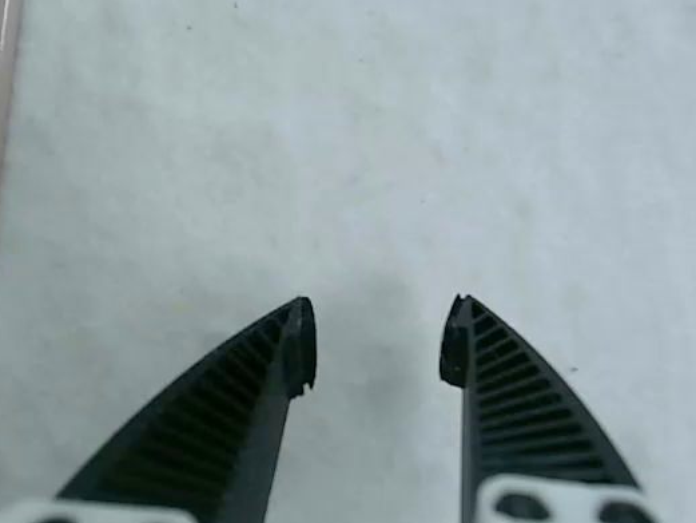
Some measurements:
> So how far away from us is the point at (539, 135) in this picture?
Approx. 22.5 cm.
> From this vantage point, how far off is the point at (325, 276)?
Approx. 21.3 cm.
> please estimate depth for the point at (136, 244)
Approx. 20.8 cm.
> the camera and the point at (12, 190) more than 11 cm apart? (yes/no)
Yes.
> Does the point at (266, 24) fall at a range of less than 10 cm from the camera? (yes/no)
No.
